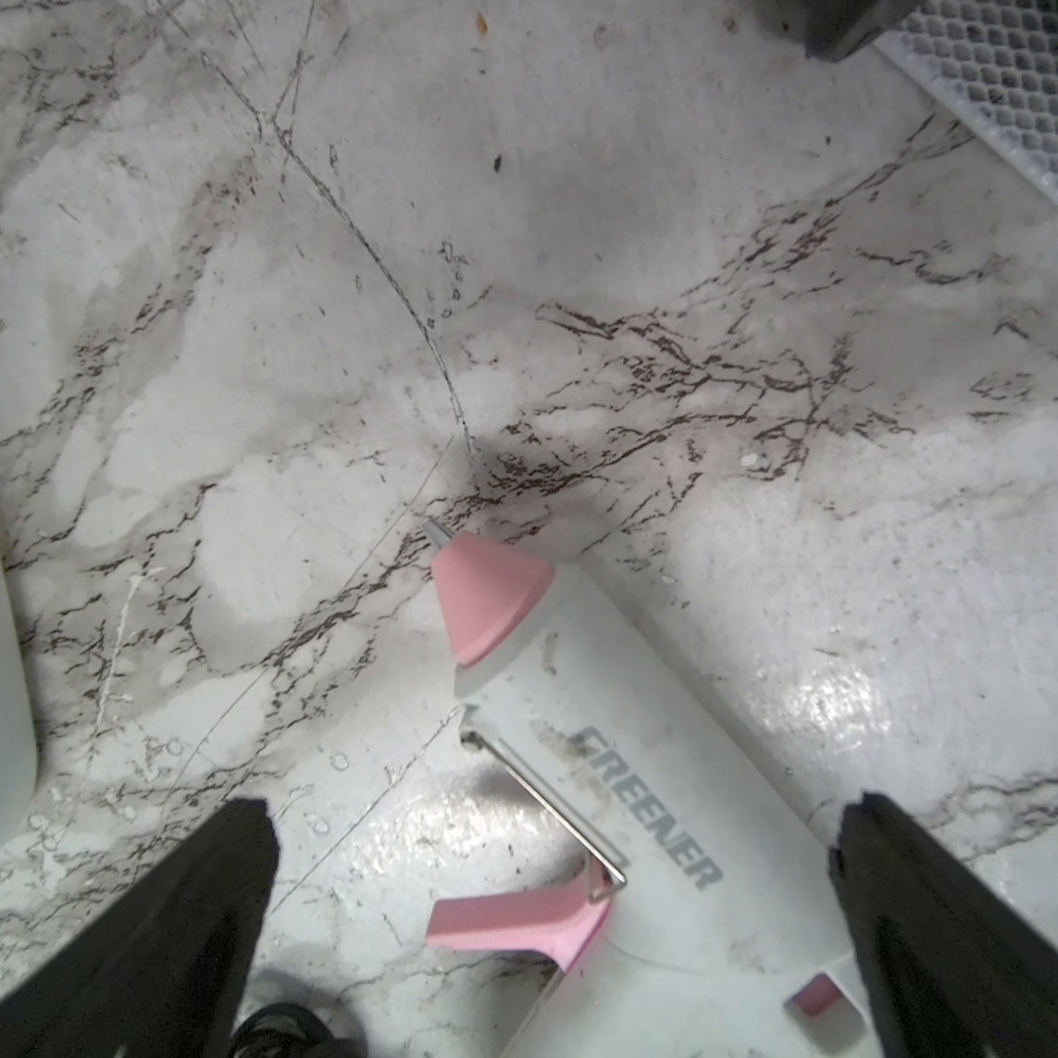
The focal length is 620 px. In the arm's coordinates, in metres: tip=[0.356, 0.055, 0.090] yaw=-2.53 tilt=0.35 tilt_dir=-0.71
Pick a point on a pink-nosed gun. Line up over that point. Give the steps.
Pink-nosed gun: pixel (614, 697)
Spot straight below the gripper: (576, 712)
Error right in the picture: about 0.009 m
Error up in the picture: about 0.002 m
Picture right, in the arm's axes = (cos(yaw), sin(yaw)) = (cos(-2.53), sin(-2.53)) = (-0.819, -0.574)
Picture up, in the arm's axes = (-sin(yaw), cos(yaw)) = (0.574, -0.819)
Move = error right * picture right + error up * picture up = 0.009 * (-0.819, -0.574) + 0.002 * (0.574, -0.819) = (-0.006, -0.007) m
Target = tip + move = (0.356, 0.055) + (-0.006, -0.007) = (0.350, 0.048) m
Length of the move = sqrt((-0.006)^2 + (-0.007)^2) = 0.009 m
Already lined up (within 0.02 m)? 0.009 < 0.02, so yes
